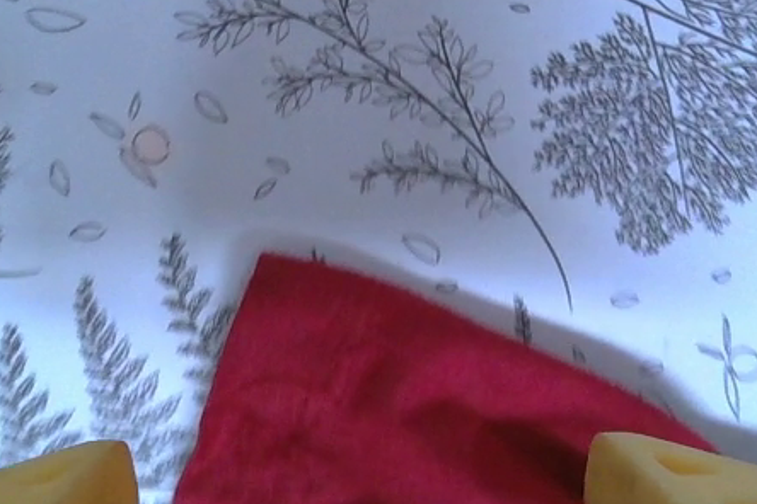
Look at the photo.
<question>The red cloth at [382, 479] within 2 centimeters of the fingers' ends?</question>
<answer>no</answer>
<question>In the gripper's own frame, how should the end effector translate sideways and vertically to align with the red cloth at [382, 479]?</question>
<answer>0.5 centimeters right, 3.1 centimeters down</answer>
